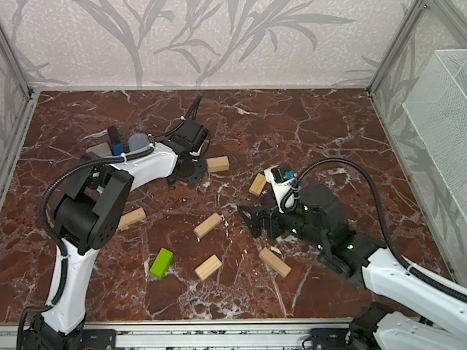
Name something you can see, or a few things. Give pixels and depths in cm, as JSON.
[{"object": "green block", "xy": [162, 260], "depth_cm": 85.4}]
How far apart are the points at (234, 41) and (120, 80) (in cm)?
41.0
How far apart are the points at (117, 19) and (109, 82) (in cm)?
26.3
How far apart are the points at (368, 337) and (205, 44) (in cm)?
84.7
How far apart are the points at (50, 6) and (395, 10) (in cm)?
99.3
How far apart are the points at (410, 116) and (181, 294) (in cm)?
70.4
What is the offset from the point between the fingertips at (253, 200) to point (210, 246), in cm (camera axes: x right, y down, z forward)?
-9.4, 12.6, 6.1
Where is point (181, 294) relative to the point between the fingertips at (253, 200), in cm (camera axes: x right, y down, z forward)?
-16.5, 21.1, -1.1
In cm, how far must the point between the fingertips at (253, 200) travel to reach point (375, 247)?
28.5
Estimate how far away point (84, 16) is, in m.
1.07
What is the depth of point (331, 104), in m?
1.20
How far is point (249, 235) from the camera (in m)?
0.91
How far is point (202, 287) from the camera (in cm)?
83.9
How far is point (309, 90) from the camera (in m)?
1.25
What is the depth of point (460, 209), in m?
0.74
